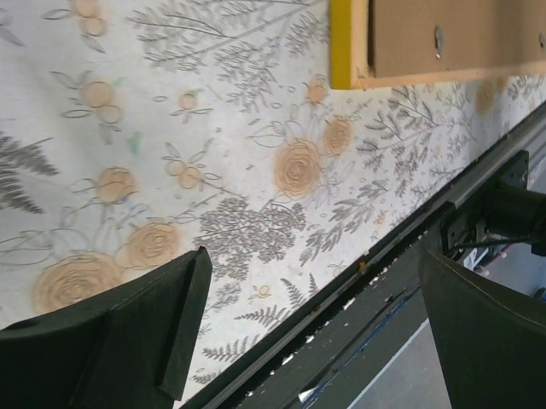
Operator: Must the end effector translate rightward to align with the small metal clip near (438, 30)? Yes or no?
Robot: Yes.
